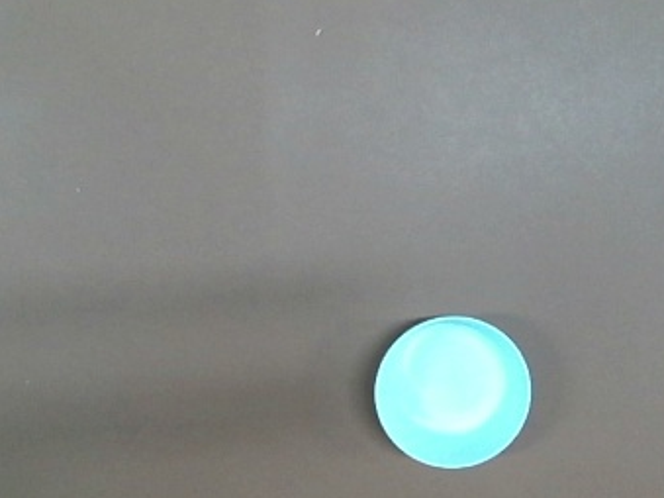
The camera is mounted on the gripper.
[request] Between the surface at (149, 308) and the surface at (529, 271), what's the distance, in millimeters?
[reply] I get 307 millimetres.
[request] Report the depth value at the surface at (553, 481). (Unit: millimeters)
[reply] Close to 611 millimetres.
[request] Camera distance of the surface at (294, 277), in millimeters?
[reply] It's roughly 611 millimetres from the lens.
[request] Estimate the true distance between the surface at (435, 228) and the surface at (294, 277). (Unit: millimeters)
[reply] My estimate is 119 millimetres.
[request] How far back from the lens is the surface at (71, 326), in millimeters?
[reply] About 630 millimetres from the camera.
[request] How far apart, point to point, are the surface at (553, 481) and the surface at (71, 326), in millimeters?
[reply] roughly 417 millimetres
